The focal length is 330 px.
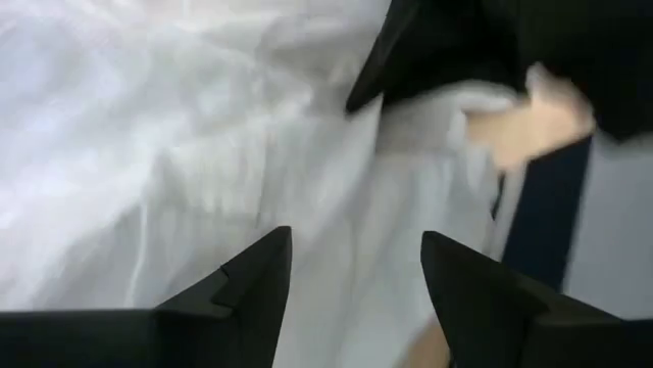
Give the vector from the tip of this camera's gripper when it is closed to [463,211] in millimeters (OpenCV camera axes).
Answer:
(100, 2, 159)

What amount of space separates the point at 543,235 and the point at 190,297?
0.233 m

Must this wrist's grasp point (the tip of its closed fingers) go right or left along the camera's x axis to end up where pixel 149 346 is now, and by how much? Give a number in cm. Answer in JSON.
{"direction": "left", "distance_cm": 3.0}

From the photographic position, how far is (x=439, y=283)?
0.092 metres

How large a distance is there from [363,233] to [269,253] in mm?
168

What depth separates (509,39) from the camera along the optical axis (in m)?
0.130

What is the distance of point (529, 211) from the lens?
23.8 cm

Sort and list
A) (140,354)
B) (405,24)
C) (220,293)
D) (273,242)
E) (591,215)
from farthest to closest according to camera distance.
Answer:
(591,215) → (405,24) → (273,242) → (220,293) → (140,354)

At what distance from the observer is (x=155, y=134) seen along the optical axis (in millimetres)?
211

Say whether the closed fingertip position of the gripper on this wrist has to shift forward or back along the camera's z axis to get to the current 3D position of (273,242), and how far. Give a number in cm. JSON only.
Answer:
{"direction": "back", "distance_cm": 1.9}

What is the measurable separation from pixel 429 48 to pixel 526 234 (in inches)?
6.49

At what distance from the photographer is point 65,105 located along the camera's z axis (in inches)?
7.83

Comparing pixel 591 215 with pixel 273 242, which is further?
pixel 591 215

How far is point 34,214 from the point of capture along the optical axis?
188 mm

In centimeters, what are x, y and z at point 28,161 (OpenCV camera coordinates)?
(-17.7, -1.5, 19.3)

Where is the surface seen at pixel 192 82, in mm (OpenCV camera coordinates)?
(-90, -69, 219)

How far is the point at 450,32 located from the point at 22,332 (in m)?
0.149

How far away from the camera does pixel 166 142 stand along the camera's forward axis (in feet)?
0.691

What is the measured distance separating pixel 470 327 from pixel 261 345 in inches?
1.92

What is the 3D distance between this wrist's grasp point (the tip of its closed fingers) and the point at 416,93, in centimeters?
8.8

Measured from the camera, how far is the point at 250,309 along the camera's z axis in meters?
0.064

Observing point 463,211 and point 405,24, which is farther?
point 463,211

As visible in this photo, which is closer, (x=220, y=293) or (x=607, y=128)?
(x=220, y=293)

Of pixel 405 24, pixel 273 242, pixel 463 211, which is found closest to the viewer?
pixel 273 242

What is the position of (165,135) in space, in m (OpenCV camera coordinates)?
(-0.105, -0.033, 0.212)

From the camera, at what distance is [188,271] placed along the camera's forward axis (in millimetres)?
201

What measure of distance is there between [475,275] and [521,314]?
0.049ft
